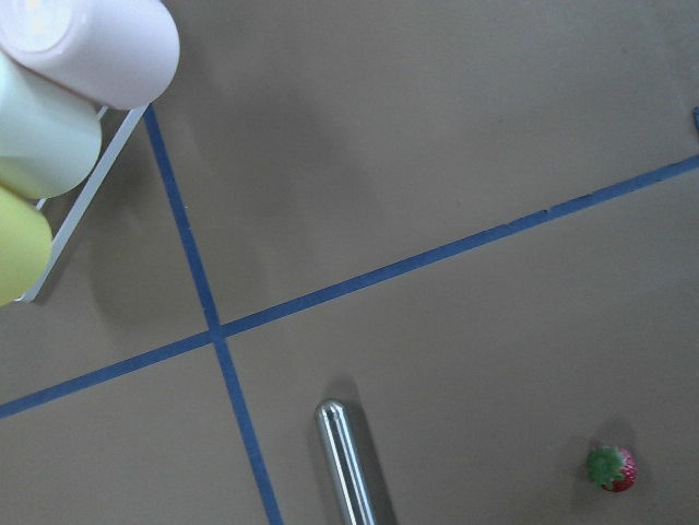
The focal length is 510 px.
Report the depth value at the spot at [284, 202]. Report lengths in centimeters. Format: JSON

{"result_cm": 39.2}

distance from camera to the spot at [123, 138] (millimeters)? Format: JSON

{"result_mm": 396}

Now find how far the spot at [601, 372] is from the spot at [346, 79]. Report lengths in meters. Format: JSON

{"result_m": 0.294}

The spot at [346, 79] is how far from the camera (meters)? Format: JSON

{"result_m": 0.401}

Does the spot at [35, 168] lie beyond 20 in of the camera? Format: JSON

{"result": false}

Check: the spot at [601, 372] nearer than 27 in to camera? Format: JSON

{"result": true}

